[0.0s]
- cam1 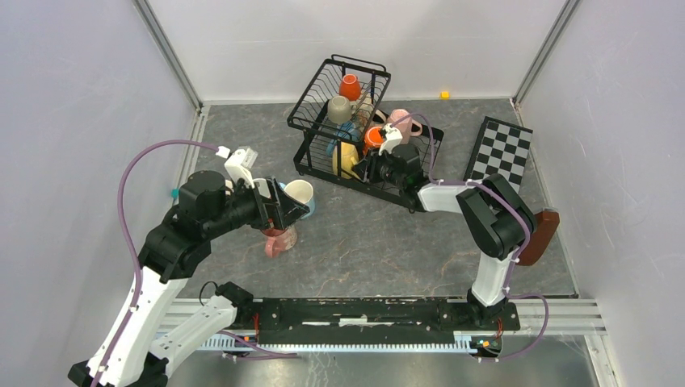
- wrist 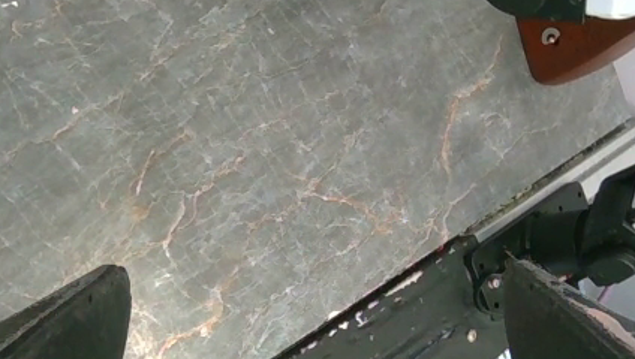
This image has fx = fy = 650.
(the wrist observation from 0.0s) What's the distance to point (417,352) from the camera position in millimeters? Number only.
547
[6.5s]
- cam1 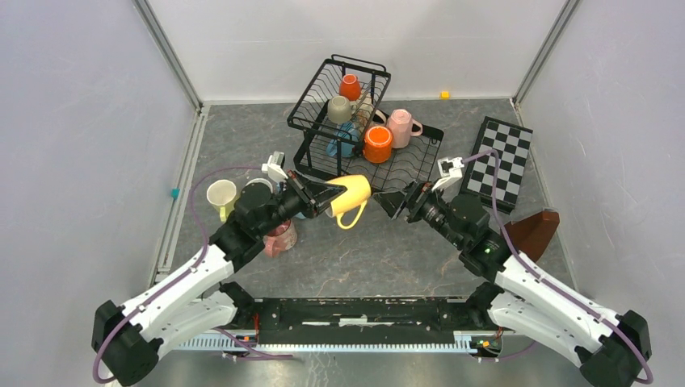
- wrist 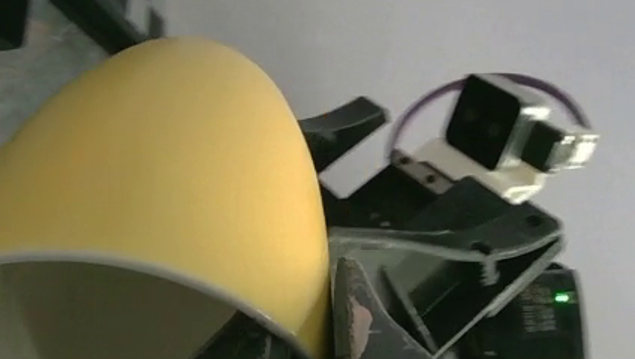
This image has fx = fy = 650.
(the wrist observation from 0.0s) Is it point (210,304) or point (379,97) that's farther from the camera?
point (379,97)
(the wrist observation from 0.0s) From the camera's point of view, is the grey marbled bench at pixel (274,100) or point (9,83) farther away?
grey marbled bench at pixel (274,100)
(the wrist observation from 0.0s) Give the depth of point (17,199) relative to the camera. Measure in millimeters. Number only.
389
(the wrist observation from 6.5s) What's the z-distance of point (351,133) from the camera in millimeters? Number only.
332
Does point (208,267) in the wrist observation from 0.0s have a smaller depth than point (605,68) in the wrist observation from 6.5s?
yes
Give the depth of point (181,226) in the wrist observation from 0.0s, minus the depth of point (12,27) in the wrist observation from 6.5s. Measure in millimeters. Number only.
70
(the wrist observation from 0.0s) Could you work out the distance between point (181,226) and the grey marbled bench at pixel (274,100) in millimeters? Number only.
126
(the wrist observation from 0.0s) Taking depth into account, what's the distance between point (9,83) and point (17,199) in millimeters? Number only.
72
